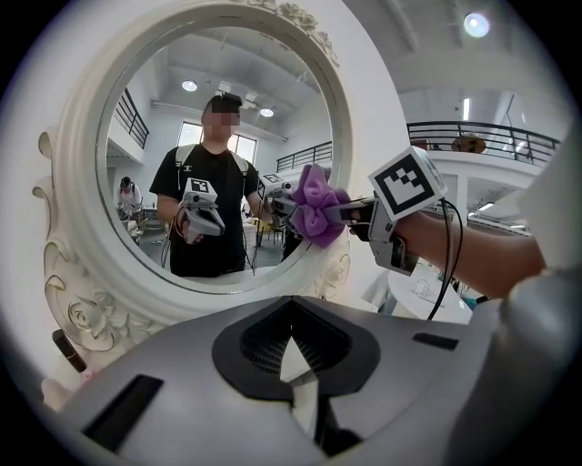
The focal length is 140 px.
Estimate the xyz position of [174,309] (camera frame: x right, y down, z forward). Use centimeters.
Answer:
(-15.0, 10.2, 13.2)

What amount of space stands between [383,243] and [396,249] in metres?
0.022

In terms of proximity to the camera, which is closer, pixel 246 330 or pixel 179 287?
pixel 246 330

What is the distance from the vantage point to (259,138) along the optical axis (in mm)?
5333

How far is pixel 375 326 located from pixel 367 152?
44.9cm

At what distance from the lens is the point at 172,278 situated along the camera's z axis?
0.162 m

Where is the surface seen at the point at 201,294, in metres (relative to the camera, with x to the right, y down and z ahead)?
(-0.137, 0.098, 0.180)

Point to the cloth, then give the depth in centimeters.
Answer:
(313,214), 25.1 centimeters

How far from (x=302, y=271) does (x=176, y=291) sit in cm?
22.5

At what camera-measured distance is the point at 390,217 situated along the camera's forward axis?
0.451ft

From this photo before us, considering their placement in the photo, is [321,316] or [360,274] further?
[360,274]

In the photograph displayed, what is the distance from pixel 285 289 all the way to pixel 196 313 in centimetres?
15.7

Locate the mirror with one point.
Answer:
[210,164]

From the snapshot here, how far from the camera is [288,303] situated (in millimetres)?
95

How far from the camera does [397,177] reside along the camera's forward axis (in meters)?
0.123

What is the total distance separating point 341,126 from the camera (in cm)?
29.1

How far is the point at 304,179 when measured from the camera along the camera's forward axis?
26.6cm

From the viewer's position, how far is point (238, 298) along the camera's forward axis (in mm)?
207

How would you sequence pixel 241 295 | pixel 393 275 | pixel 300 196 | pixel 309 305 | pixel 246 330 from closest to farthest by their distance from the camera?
pixel 246 330 → pixel 309 305 → pixel 241 295 → pixel 300 196 → pixel 393 275
